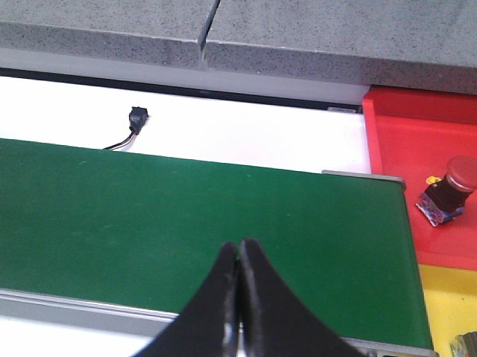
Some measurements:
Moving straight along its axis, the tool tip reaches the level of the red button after 23 cm.
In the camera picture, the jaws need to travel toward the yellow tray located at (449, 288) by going down.
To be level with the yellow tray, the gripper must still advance 19 cm.
